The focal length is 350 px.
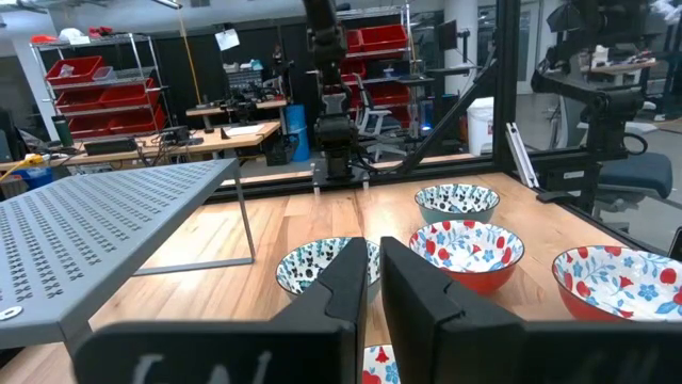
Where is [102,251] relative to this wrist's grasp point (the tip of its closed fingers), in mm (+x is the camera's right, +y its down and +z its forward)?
(-169, 18, 116)

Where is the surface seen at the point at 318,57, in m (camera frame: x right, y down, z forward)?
(-0.052, -0.282, 0.703)

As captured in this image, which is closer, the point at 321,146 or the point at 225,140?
the point at 321,146

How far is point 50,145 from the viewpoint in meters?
2.436

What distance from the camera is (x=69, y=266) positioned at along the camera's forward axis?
0.209 meters

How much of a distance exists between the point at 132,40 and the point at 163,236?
545.3 centimetres

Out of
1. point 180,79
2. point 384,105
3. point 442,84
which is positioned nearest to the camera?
point 442,84

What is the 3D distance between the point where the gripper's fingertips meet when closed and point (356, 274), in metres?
0.032

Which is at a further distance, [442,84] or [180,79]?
[180,79]

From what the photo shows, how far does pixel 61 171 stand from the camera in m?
2.309

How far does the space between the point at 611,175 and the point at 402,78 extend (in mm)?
3094

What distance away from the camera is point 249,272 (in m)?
0.480

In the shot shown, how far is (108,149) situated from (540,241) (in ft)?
7.750

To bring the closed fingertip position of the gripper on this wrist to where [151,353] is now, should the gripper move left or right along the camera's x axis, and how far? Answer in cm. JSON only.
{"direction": "left", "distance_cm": 2.9}

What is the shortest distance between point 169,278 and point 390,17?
4.704 metres

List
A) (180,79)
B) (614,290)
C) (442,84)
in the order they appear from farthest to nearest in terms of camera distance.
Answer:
(180,79)
(442,84)
(614,290)

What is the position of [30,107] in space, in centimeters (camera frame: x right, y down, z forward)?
(-431.2, -121.5, 470.2)

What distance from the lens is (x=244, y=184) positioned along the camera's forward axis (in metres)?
0.834

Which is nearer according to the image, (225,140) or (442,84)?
(225,140)

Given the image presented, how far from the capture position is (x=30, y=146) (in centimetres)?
227.5

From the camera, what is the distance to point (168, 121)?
4.880 m

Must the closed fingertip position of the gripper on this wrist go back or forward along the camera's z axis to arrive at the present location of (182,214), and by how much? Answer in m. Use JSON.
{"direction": "forward", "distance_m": 0.183}

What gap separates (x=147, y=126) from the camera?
183.37 inches

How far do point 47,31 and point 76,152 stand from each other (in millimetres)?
3830

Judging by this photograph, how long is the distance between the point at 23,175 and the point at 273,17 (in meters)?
3.465

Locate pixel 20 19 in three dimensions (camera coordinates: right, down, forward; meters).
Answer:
(-4.269, -2.323, 4.537)

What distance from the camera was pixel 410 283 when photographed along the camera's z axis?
0.075m
